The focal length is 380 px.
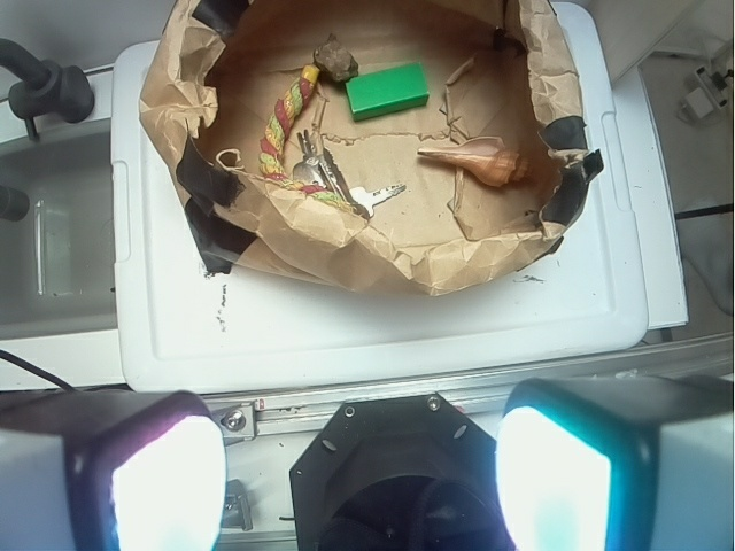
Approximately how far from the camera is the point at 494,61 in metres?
0.293

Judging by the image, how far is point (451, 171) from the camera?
304mm

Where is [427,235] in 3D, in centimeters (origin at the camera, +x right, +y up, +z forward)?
(6.3, 3.6, 30.4)

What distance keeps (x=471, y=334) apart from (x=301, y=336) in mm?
132

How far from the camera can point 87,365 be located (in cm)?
31.5

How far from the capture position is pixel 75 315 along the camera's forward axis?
321 millimetres

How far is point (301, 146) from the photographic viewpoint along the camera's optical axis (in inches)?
12.07

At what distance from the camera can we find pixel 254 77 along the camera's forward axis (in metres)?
0.309

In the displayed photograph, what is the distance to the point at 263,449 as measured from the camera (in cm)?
29.6

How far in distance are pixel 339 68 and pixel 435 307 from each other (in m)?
0.203

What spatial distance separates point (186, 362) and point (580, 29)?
42.5 cm

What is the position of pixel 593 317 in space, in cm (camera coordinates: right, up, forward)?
(19.3, -2.9, 29.1)

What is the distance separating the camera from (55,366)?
12.42 inches

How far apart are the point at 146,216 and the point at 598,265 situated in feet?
1.208

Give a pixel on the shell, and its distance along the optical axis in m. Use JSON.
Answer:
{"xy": [480, 160], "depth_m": 0.285}
